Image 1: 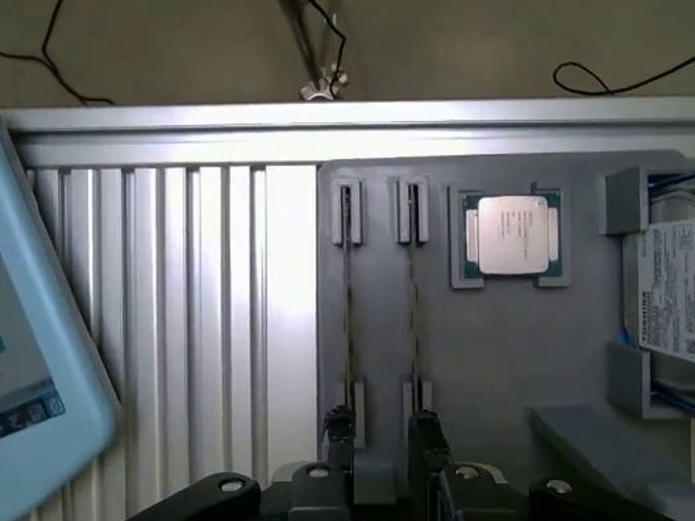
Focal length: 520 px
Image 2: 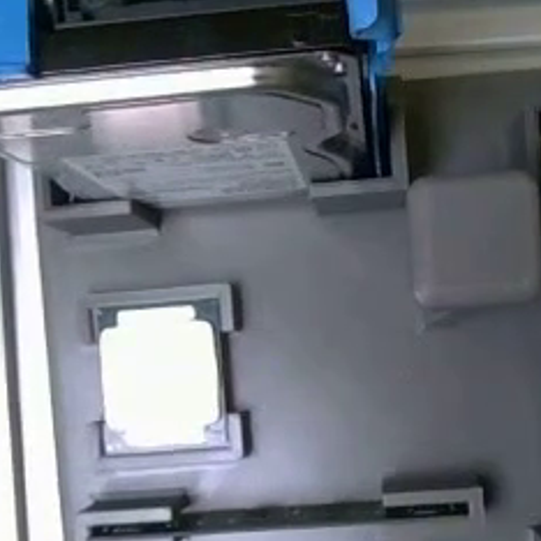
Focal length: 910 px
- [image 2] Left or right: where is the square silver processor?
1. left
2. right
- 1
